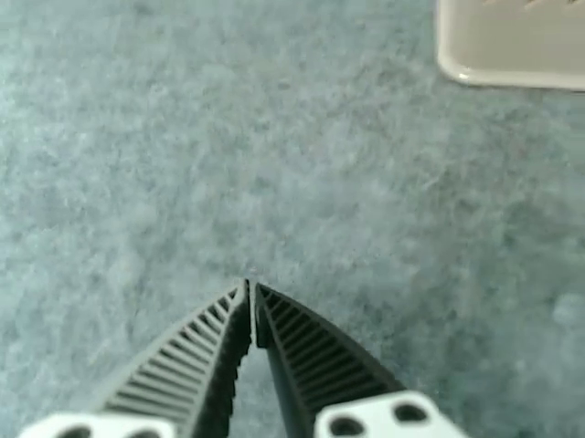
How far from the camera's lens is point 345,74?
21.3cm

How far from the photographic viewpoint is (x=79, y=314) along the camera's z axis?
175 mm

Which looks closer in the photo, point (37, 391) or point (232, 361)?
point (232, 361)

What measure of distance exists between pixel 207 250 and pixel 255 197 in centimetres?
3.2

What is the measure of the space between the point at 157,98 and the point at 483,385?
0.200 metres

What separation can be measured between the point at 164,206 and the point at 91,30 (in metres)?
0.137

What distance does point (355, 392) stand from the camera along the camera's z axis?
8.1 cm

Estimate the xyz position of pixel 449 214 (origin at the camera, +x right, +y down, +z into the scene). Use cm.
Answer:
(6.7, -0.3, 17.6)

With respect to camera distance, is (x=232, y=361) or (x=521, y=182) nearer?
(x=232, y=361)

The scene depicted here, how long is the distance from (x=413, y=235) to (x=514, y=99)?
0.086m

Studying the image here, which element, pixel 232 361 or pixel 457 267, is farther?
pixel 457 267

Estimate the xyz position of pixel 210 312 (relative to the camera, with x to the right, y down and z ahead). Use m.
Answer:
(-0.021, 0.024, 0.108)

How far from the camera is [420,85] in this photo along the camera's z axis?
0.204 m

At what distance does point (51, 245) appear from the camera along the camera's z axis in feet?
0.624

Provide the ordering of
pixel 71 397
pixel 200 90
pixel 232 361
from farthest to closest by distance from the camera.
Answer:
pixel 200 90 > pixel 71 397 > pixel 232 361

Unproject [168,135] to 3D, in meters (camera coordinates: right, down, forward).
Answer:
(-0.062, -0.043, 0.208)

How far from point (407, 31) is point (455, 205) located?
0.104 m

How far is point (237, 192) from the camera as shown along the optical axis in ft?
0.624

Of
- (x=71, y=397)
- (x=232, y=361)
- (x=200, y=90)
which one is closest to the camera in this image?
(x=232, y=361)

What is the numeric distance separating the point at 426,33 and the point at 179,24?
0.139 metres

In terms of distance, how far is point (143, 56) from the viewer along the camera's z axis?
23.4cm

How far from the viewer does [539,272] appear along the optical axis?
161 millimetres

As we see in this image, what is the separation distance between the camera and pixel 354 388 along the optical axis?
82 millimetres
